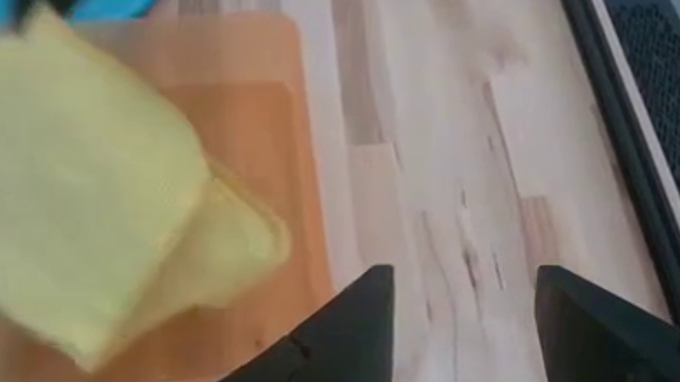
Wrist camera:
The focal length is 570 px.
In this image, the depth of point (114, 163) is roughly 0.23 m.
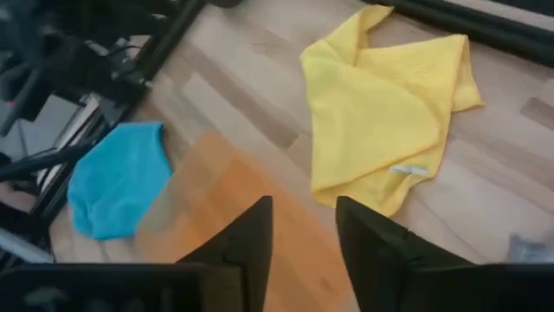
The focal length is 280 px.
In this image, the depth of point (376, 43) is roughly 0.35 m.
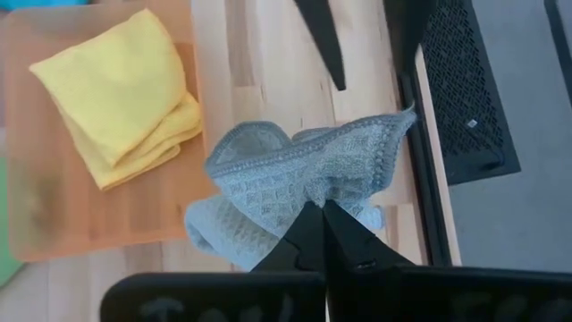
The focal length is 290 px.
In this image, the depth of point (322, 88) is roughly 0.39 m.
